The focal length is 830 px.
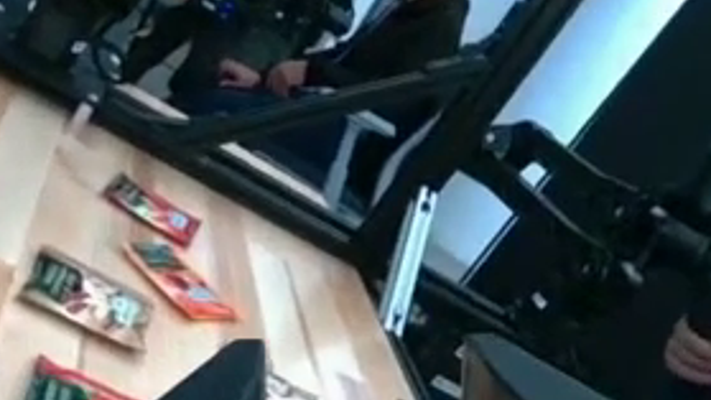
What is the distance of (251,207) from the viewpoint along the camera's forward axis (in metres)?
0.787

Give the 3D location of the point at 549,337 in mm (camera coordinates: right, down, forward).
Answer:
(209, 151, 911)

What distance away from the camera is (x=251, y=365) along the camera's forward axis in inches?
3.73

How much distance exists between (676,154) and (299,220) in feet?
5.814

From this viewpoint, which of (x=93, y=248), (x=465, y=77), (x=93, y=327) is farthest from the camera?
(x=465, y=77)

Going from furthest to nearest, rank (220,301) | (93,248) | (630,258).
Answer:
(630,258)
(220,301)
(93,248)

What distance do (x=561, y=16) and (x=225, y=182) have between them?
13.37 inches

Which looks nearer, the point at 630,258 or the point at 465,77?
the point at 465,77

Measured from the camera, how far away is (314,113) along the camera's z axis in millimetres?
780

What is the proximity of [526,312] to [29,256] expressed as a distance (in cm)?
60.4

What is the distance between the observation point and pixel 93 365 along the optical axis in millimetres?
416

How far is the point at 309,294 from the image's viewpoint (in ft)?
2.283

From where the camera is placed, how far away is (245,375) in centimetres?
9.1

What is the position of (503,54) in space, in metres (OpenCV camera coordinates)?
(0.136, -0.134, 0.786)

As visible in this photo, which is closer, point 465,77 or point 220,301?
point 220,301

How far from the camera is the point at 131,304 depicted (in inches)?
18.96

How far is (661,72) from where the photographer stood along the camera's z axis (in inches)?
99.38

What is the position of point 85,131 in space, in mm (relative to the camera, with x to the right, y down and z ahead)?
(-230, -58, 692)

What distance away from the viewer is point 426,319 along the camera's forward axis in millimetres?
890

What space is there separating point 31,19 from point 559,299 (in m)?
0.601

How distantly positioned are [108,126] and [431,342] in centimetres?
40.9

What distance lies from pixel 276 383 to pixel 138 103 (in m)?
0.354

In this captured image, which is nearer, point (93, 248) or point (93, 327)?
point (93, 327)
